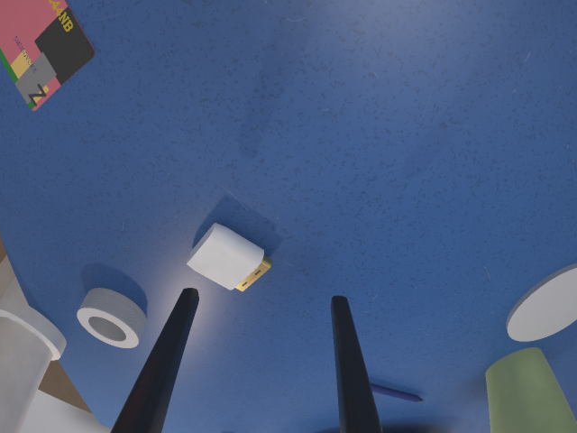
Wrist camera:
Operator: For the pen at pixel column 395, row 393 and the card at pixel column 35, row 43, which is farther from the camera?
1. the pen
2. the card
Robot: 1
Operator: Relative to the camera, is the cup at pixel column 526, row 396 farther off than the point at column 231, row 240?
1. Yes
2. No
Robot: 1
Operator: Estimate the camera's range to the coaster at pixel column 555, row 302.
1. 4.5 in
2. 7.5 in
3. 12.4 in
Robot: 2
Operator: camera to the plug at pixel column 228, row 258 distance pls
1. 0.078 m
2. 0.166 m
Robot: 2
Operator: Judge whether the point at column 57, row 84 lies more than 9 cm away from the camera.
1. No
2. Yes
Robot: 2
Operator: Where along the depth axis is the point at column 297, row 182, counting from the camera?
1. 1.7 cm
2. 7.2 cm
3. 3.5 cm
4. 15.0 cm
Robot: 4
